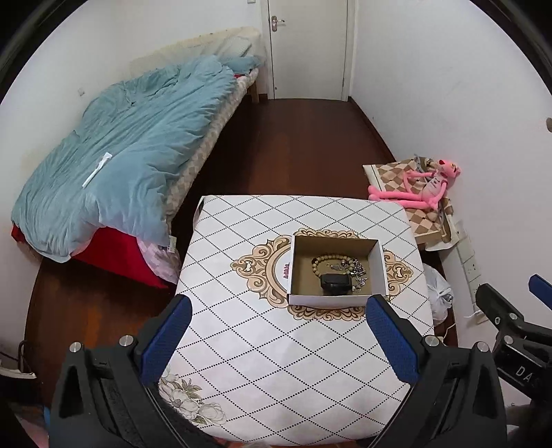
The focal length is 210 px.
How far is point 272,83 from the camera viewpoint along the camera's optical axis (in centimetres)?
193.9

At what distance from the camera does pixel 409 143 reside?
3.365ft

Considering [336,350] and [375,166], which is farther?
[375,166]

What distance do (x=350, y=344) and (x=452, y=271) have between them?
74.3 cm

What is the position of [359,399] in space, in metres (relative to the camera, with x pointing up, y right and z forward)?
(-0.305, 0.152, 0.280)

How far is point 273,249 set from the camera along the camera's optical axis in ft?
1.560

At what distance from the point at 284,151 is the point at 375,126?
866 millimetres

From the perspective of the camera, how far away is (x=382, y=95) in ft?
4.099

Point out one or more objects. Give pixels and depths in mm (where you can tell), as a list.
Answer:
- open white cardboard box (378,265): 381 mm
- silver chain (357,272)
- door (306,48)
- wooden bead bracelet (323,258)
- pink plush toy (424,186): 838 mm
- small table (276,361): 337 mm

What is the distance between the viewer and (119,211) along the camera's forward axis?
16.65 inches

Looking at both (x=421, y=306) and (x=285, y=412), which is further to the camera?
(x=421, y=306)

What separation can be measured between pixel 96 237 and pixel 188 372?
0.542 meters

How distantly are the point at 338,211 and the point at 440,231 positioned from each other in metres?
0.602

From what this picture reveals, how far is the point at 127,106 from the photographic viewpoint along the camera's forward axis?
115.5cm

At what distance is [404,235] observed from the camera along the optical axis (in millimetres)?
477

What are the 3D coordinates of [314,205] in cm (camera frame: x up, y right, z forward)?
(7.4, 9.8, 54.3)

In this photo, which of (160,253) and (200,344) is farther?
(160,253)

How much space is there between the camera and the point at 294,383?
312mm
